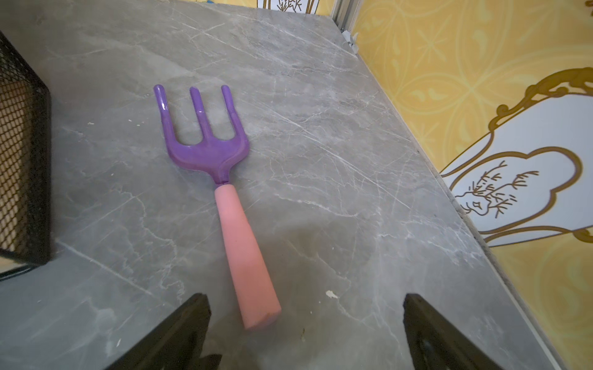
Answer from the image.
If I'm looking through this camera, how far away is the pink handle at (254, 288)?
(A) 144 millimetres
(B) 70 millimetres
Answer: A
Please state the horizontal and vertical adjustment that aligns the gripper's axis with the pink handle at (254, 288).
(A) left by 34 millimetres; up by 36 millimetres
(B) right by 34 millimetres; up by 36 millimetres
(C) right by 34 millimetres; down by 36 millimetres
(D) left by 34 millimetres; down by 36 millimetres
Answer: D
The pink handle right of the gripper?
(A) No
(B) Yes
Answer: A
